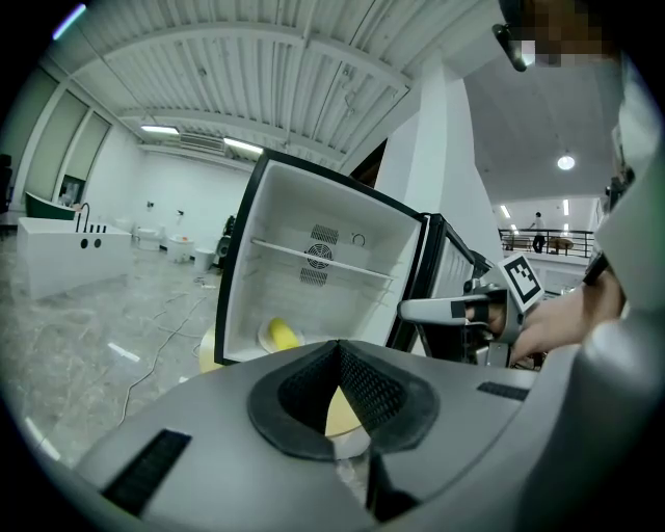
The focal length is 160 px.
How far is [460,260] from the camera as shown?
0.458m

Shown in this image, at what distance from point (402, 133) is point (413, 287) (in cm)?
174.5

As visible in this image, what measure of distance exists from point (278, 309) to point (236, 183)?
4.071 m

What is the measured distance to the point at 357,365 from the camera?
8.4cm

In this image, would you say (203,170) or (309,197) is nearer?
(309,197)

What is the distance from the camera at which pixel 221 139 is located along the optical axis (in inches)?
91.88

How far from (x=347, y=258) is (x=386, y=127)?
192.7cm

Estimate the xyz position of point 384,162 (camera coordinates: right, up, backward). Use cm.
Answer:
(53.6, 109.3, -146.0)

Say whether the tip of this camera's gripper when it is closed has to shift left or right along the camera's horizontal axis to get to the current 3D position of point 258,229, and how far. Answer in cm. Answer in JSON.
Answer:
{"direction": "left", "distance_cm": 17.7}

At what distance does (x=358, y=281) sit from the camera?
56.6cm

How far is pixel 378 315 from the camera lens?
428mm

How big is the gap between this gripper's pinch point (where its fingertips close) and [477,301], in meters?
0.155

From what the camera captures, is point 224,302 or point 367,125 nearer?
point 224,302

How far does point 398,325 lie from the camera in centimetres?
37.1

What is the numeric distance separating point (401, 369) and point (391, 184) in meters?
1.475

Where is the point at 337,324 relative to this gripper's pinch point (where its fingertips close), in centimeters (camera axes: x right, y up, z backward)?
(0.1, -17.0, -45.0)

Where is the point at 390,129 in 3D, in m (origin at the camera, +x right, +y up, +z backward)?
(0.656, 1.608, -1.459)

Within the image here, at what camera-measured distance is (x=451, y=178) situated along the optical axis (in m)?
0.495

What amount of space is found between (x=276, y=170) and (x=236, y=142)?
3557 millimetres

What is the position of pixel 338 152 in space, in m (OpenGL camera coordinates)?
(0.064, 2.064, -2.510)

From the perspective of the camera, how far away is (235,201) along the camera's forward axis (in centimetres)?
320.6

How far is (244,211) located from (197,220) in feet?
13.672

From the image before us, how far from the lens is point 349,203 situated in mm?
373

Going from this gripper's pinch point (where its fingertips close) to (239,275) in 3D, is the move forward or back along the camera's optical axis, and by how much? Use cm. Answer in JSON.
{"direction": "forward", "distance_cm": 16.9}

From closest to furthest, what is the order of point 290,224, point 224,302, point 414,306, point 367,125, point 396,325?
point 414,306
point 224,302
point 396,325
point 290,224
point 367,125

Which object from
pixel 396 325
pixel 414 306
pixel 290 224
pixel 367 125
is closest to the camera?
pixel 414 306

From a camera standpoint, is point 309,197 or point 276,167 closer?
point 276,167
